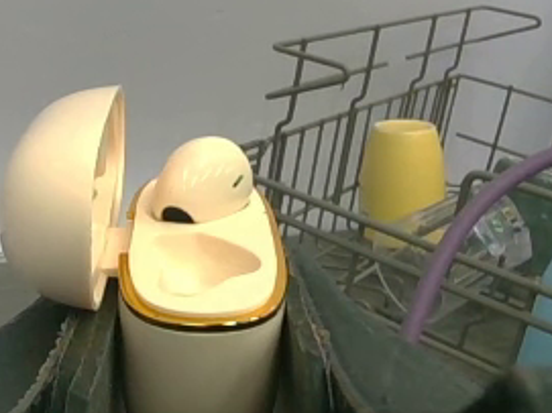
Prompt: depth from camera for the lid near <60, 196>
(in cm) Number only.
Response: 9.7

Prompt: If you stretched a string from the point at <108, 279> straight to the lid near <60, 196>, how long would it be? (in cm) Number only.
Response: 2.0

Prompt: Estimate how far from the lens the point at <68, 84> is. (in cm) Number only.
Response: 69.3

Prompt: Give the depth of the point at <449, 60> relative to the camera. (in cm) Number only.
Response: 90.0

